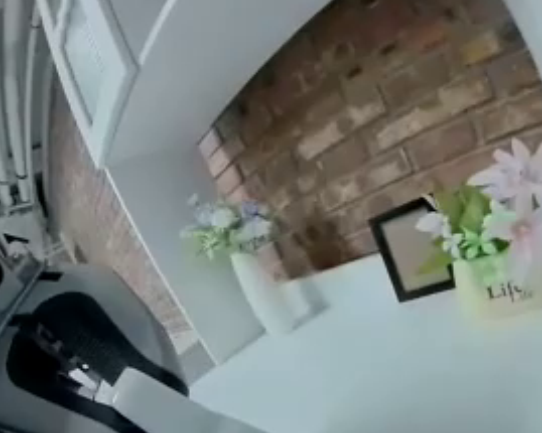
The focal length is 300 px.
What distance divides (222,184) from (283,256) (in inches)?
10.83

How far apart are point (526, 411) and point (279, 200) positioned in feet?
2.199

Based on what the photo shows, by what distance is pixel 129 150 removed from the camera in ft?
2.156

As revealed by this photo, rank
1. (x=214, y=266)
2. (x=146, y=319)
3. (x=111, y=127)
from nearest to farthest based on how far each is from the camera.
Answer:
(x=146, y=319) → (x=111, y=127) → (x=214, y=266)

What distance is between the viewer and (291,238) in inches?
30.59

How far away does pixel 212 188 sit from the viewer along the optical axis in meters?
0.779

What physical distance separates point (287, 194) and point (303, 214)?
62mm

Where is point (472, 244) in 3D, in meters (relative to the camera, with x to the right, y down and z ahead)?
(0.181, 0.017, 0.240)

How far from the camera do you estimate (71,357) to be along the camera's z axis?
0.490 ft

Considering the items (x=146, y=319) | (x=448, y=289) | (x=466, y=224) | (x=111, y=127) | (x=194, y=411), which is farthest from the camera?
(x=111, y=127)

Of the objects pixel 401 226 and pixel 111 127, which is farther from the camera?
pixel 111 127

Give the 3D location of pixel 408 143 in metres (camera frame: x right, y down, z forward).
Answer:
(0.229, -0.134, 0.506)

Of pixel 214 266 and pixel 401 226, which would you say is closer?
pixel 401 226

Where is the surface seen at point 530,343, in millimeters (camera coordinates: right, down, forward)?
(238, 103, 200)

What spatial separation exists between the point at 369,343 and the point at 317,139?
16.69 inches

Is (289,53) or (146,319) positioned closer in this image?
(146,319)

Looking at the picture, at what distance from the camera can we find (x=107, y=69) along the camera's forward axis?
1.556 feet

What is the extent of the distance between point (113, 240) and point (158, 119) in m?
1.493

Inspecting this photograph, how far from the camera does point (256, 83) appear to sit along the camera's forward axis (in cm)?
70.5

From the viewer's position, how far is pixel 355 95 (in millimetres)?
550

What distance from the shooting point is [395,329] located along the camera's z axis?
1.231 ft

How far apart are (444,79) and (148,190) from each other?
0.605 m

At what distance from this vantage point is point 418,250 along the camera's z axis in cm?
43.5
